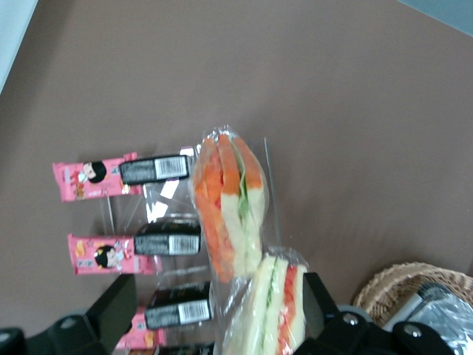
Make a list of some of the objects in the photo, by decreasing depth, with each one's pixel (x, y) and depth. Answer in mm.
- clear acrylic display stand: [122, 215]; 447 mm
- clear plastic package: [170, 199]; 445 mm
- clear plastic package: [205, 331]; 432 mm
- brown wicker basket: [392, 288]; 416 mm
- pink snack package: [138, 336]; 391 mm
- pink snack package: [91, 254]; 383 mm
- clear plastic package: [440, 309]; 383 mm
- pink snack package: [97, 179]; 379 mm
- black snack package: [185, 304]; 313 mm
- black snack package: [165, 236]; 308 mm
- black snack package: [154, 169]; 305 mm
- wrapped sandwich: [270, 319]; 257 mm
- wrapped sandwich: [229, 188]; 198 mm

